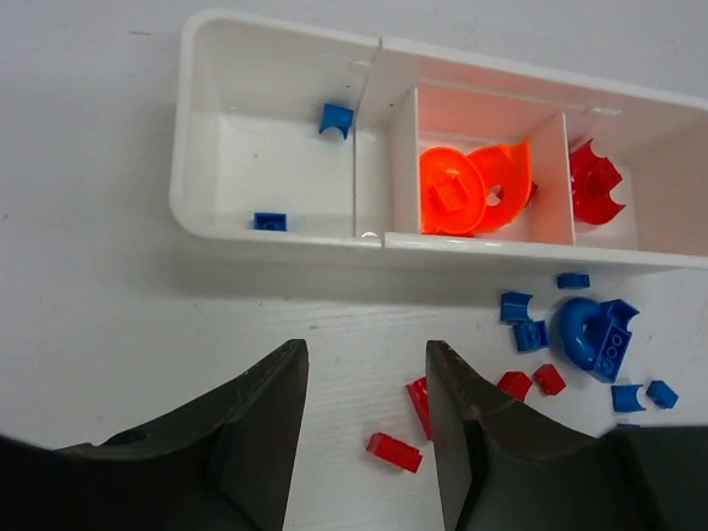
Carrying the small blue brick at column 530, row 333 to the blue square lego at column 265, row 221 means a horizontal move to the left in the frame.
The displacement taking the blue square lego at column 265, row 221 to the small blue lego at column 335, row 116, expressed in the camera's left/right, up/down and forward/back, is 35mm right, 57mm up and 9mm forward.
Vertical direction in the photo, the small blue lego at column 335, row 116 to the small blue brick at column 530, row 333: down.
